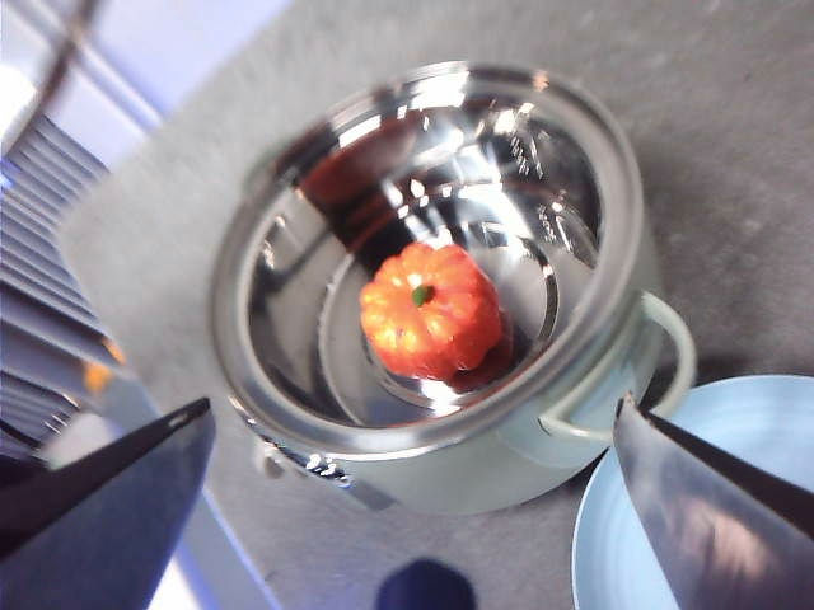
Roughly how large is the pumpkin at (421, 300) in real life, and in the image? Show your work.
Physical size ≈ 7.9 cm
Endpoints: (391, 256), (468, 368)
Apparent size = √((468 − 391)² + (368 − 256)²) = 136 px
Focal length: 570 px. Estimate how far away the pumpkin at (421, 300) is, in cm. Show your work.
Distance = focal length × physical size / apparent size = 570 × 7.9 / 136 = 33.1 cm
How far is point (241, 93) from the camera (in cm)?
69.5
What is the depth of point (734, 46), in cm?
43.7
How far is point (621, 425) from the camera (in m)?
0.117
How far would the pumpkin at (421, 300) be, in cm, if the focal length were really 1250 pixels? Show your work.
Distance = focal length × physical size / apparent size = 1250 × 7.9 / 136 = 72.6 cm
